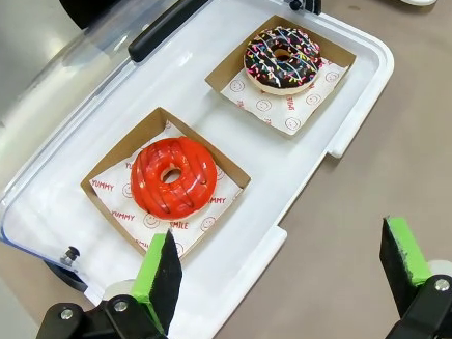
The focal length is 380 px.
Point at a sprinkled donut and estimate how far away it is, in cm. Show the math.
Location: (283, 63)
Edges: (258, 35), (308, 86)
Size in pixels = √((308 - 258)² + (86 - 35)²) = 71 px
Physical size ≈ 9.1 cm
Depth = focal length · physical size / size in pixels = 380 · 9.1 / 71 = 48.7 cm
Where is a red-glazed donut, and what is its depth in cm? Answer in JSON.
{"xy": [174, 200], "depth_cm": 35.9}
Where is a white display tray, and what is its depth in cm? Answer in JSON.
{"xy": [50, 214], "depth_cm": 37.8}
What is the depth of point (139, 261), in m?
0.354
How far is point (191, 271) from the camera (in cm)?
35.3
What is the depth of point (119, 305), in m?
0.089
